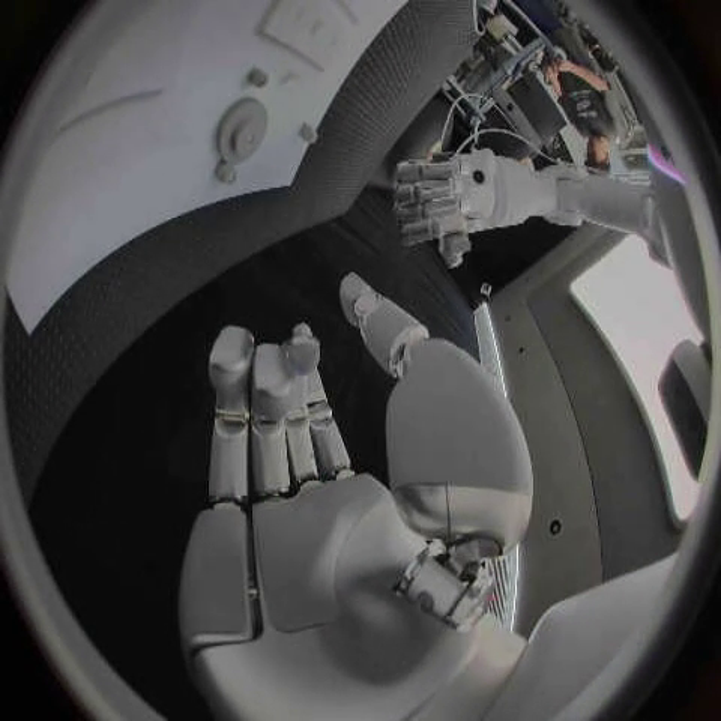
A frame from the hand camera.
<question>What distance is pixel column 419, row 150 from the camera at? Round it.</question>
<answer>105 cm</answer>
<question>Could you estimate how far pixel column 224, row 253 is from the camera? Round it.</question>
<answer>28 cm</answer>
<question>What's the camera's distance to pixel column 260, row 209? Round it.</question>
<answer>28 cm</answer>
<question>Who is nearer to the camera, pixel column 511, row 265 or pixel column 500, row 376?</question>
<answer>pixel column 500, row 376</answer>
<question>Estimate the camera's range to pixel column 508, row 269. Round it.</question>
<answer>217 cm</answer>
